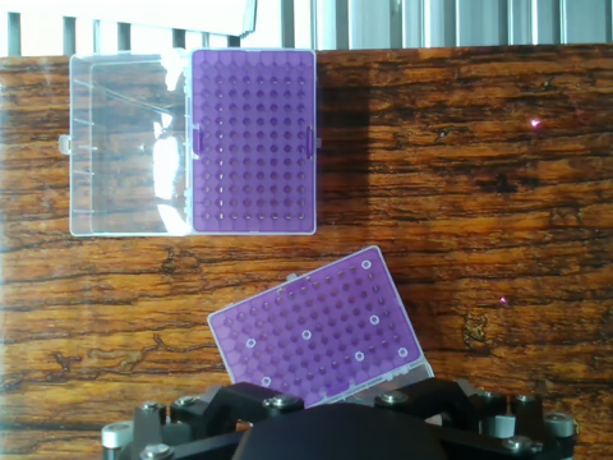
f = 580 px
Question: Edge to edge, how wide is the purple grid at pixel x=336, y=307?
1: 3 inches
2: 2 inches
Answer: 1

Question: How long is the purple grid at pixel x=336, y=307 please?
1: 8 inches
2: 3 inches
3: 5 inches
4: 2 inches
Answer: 3

Question: What's the depth of the purple grid at pixel x=336, y=307 in this frame?
1: 15 inches
2: 22 inches
Answer: 1

